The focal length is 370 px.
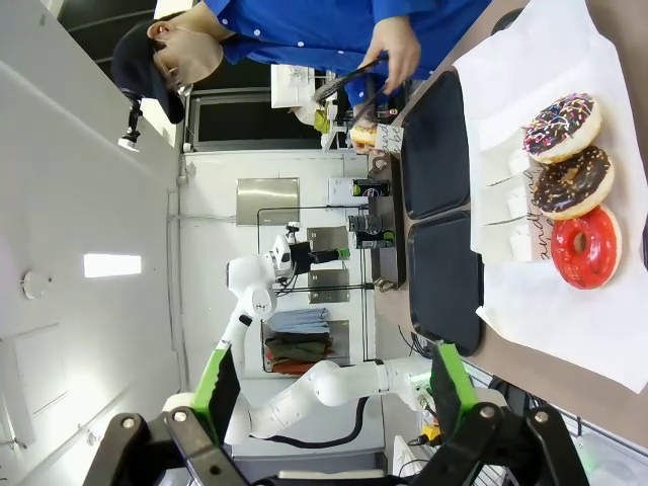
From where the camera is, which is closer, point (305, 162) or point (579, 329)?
point (579, 329)

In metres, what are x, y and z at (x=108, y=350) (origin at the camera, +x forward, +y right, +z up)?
(2.565, -1.678, -0.771)

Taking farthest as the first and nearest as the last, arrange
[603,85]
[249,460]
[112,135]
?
[249,460]
[112,135]
[603,85]

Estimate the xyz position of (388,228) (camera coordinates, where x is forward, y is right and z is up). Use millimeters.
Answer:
(962, 184, 69)

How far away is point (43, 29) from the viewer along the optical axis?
60.64 inches

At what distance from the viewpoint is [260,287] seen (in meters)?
0.944

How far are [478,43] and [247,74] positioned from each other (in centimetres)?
454.6

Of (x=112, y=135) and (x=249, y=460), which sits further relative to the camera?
(x=249, y=460)

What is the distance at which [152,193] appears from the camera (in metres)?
3.612

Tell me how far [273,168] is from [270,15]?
13.153ft

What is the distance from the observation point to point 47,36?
1606mm

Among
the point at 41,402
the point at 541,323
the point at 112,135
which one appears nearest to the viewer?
the point at 541,323

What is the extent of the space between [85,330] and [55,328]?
1.228ft

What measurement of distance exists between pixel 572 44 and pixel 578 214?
7.66 inches

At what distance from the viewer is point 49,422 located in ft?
5.413

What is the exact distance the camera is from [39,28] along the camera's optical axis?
1506 mm

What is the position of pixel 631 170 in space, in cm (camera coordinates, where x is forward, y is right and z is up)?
(23.5, 27.6, 7.4)

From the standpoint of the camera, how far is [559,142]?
246mm

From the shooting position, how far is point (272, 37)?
0.625 meters

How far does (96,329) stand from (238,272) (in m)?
2.155

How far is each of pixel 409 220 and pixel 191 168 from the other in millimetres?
4158

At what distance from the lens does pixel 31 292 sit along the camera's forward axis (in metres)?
1.662

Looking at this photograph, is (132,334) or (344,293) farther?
(344,293)
